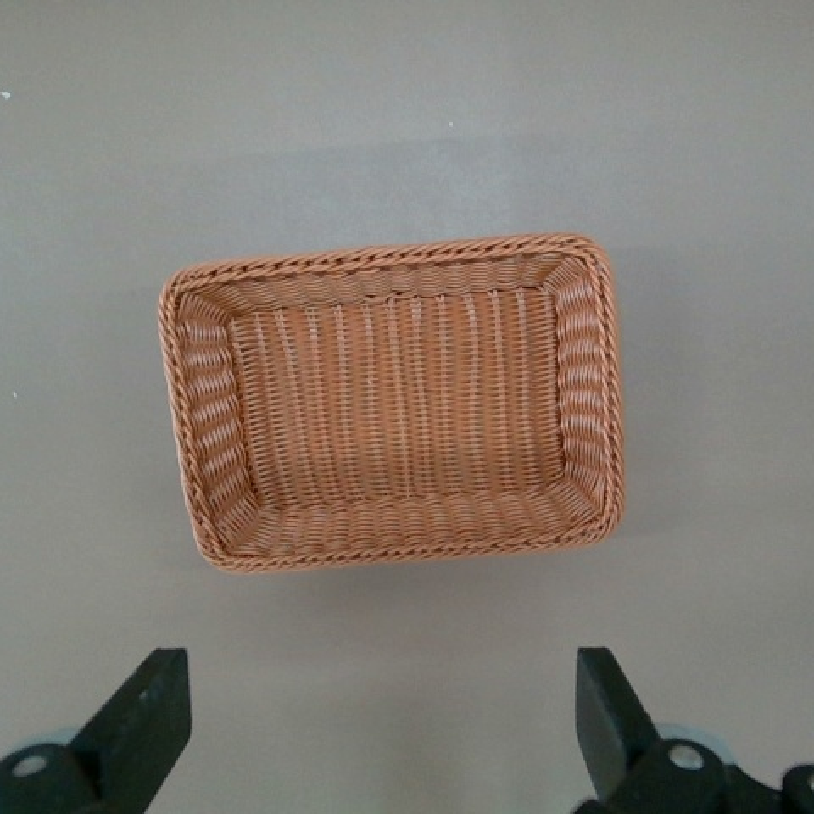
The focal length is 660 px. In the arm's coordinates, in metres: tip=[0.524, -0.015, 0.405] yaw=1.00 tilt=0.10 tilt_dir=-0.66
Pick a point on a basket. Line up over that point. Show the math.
Basket: at (384, 402)
Where the gripper would land: (417, 400)
Offset right in the image ≈ -0.028 m
Offset up in the image ≈ -0.001 m
Image right, in the arm's axes = (cos(yaw), sin(yaw)) = (cos(1.00), sin(1.00)) = (0.540, 0.841)
Image up, in the arm's axes = (-sin(yaw), cos(yaw)) = (-0.841, 0.540)
Move = offset right × image right + offset up × image up = -0.028 × (0.540, 0.841) + (-0.001) × (-0.841, 0.540) = (-0.014, -0.024) m
Goal = tip + move = (0.524, -0.015) + (-0.014, -0.024) = (0.510, -0.039) m
Distance to move = √((-0.014)² + (-0.024)²) = 0.028 m
Lined up to begin with (within 0.02 m)? 0.028 ≥ 0.02, so no
